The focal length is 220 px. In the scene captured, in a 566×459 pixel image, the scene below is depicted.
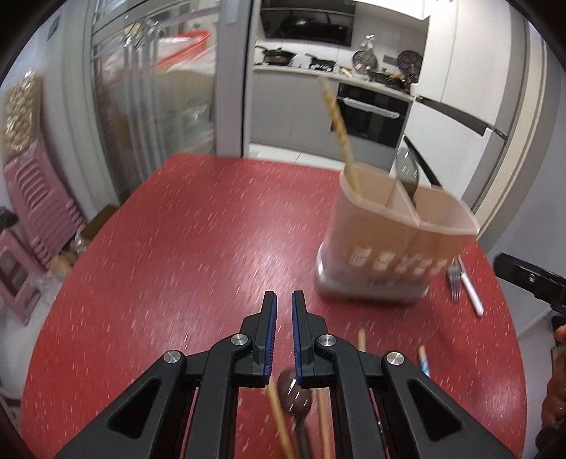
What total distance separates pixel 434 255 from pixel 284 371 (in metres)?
0.196

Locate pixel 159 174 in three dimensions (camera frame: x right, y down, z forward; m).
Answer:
(-0.295, -0.156, 0.434)

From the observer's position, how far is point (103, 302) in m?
0.210

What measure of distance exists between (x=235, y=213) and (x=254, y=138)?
1.864 metres

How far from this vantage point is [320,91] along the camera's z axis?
1.472 metres

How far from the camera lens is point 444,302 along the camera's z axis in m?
0.265

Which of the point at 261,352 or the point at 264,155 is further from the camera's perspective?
the point at 264,155

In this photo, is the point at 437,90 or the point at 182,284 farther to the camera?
the point at 437,90

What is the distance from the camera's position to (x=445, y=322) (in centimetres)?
24.1

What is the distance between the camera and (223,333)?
21.6 cm

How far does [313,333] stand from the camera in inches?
3.29

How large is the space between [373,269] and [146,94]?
0.729 metres

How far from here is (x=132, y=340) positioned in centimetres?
18.8

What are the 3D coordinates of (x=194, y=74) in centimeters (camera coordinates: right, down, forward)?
(-27.5, -50.5, 47.0)

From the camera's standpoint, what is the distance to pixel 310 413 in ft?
0.536

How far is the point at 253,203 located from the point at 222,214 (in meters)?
0.061

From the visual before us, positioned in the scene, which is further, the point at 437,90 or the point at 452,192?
the point at 437,90
